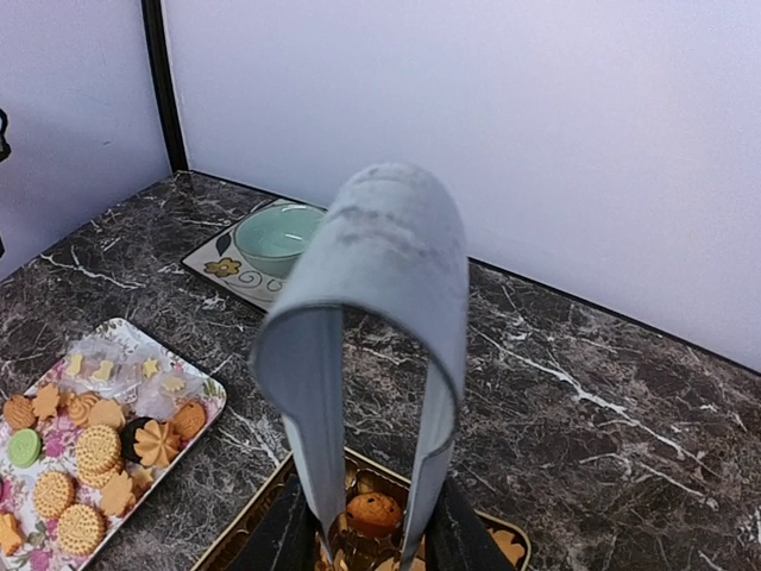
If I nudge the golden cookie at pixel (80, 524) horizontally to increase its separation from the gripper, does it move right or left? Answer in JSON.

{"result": "left"}

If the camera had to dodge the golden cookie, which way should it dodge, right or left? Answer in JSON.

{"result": "right"}

